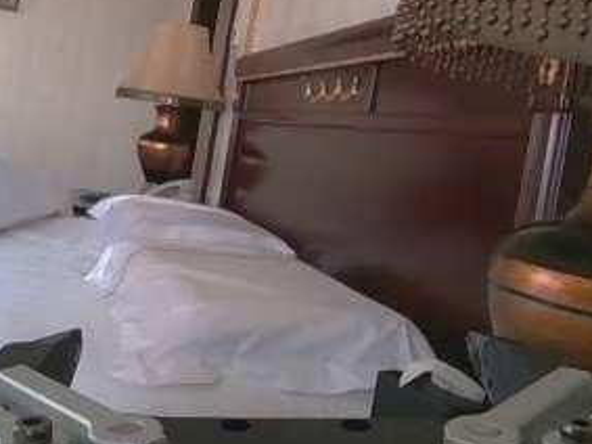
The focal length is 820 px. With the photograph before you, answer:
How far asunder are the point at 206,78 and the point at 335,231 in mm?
1548

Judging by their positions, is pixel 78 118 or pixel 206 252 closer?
pixel 206 252

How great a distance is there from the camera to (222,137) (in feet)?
10.624

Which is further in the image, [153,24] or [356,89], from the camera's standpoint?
[153,24]

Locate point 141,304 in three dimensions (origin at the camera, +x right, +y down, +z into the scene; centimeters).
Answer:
(-24.2, 12.7, 127.6)

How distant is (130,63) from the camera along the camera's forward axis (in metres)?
4.402

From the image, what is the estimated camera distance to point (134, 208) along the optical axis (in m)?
2.273

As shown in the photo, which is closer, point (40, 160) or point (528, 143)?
point (528, 143)

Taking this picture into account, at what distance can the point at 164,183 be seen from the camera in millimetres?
3244

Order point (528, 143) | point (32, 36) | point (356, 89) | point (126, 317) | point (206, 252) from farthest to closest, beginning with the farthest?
point (32, 36)
point (356, 89)
point (206, 252)
point (126, 317)
point (528, 143)

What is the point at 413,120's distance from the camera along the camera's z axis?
59.13 inches

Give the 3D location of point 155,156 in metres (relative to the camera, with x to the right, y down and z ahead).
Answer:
(-0.552, -0.261, 3.183)

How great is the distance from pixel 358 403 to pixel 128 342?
0.321m

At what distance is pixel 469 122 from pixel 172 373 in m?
0.611

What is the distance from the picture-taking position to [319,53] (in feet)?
6.543

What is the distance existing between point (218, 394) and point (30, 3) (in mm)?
3702

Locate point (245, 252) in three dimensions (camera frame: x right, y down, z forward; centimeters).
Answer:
(-10.1, 5.8, 163.2)

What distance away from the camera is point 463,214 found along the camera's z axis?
1291 mm

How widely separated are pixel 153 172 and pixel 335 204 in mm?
1547

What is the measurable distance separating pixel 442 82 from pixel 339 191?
476 millimetres

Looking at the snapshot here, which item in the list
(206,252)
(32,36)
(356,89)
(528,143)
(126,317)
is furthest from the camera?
(32,36)

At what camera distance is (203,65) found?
3.181 metres

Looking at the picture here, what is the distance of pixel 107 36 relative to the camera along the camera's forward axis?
14.299 ft
